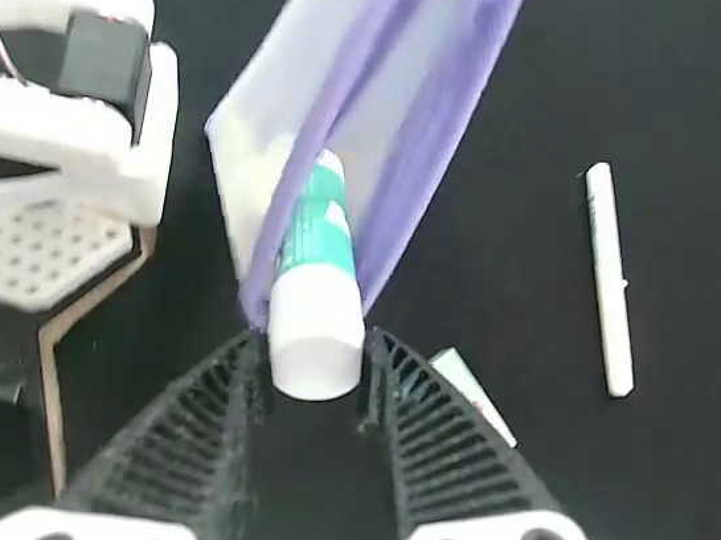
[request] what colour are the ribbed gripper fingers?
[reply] The ribbed gripper fingers are black.
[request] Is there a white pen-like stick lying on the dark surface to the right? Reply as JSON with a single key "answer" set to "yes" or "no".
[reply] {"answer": "yes"}
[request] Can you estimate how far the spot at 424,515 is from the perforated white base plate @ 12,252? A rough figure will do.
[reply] 24 centimeters or so.
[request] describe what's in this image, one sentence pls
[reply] A gripper with ribbed fingers holds a green and white tube-shaped object beside a translucent purple-edged pouch, above a dark surface with a white pen-like stick, a small pale rectangular item and white robot parts on the left.
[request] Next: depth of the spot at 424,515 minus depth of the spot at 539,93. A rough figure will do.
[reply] -31 centimeters, approximately.
